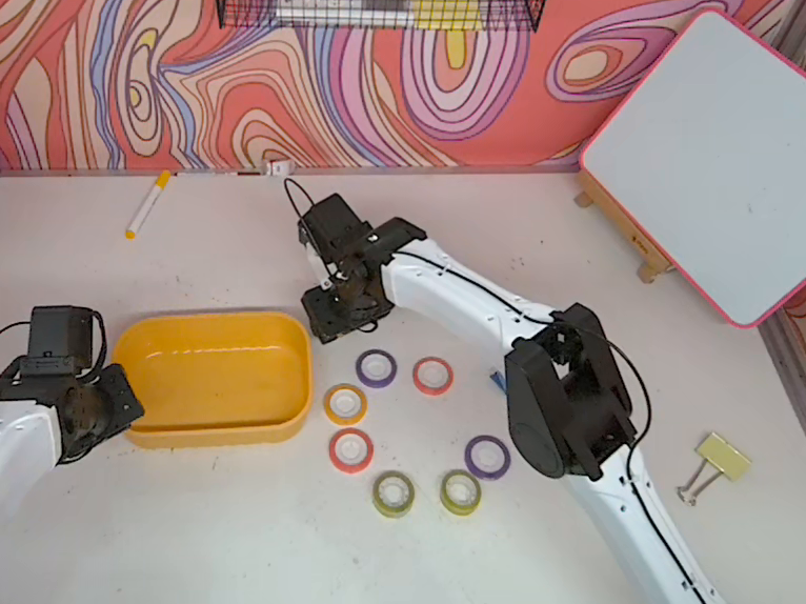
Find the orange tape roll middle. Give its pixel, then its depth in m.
(345, 403), 0.972 m
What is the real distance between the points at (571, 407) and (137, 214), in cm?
73.1
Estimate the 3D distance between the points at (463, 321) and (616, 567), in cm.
25.8
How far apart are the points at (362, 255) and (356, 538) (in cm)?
33.0
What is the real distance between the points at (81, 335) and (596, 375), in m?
0.47
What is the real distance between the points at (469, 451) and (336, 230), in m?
0.32
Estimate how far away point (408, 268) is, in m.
0.75
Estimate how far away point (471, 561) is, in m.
0.85
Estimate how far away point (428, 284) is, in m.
0.73
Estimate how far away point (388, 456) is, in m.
0.93
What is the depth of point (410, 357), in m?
1.01
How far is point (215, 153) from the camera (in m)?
1.24
